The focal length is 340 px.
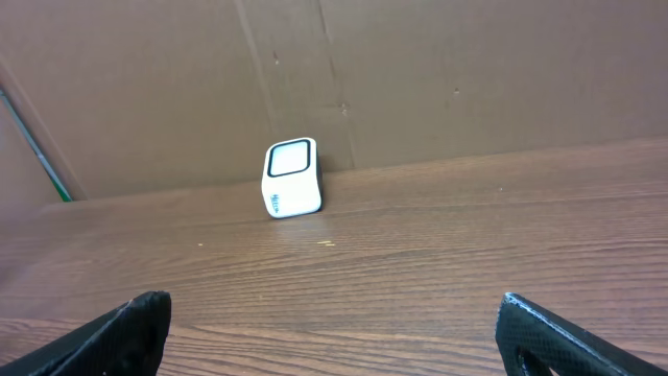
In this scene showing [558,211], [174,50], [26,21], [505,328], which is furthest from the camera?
[26,21]

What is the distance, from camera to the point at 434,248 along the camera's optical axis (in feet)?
1.307

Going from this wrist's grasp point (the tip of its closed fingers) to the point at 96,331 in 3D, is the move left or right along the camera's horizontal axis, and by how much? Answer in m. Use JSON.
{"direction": "left", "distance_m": 0.048}

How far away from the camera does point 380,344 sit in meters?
0.298

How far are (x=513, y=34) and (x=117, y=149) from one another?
868mm

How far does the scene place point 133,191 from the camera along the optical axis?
0.882 metres

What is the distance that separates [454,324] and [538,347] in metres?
0.246

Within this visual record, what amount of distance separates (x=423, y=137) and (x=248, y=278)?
1.242 ft

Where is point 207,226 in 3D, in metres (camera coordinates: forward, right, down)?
(0.587, -0.215, 0.069)

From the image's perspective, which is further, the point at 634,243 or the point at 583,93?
the point at 583,93

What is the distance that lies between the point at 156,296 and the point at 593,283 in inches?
14.20

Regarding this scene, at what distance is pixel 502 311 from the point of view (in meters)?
0.092

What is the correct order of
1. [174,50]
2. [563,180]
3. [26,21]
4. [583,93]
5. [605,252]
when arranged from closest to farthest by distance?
[605,252] → [563,180] → [583,93] → [174,50] → [26,21]

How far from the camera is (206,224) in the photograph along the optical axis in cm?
59.7

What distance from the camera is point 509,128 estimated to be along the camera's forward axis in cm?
55.8

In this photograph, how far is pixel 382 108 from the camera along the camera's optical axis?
59.6 centimetres

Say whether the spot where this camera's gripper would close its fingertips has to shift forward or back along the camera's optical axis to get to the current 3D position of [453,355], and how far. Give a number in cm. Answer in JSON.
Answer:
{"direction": "forward", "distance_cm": 17.8}

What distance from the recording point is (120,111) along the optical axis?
0.764m

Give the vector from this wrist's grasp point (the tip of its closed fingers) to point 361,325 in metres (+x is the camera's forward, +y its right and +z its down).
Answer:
(0.227, 0.029, 0.097)

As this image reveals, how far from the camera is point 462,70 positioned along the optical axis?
53.4 centimetres

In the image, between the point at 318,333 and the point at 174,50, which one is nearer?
the point at 318,333

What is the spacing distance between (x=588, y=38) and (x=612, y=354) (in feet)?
1.868

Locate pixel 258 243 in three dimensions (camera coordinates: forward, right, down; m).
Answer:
(0.495, -0.106, 0.083)

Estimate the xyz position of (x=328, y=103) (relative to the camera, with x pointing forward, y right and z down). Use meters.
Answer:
(0.618, -0.005, -0.151)

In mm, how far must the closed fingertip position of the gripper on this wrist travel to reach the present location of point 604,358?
60

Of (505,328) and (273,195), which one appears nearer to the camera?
(505,328)

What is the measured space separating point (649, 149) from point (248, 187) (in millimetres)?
667
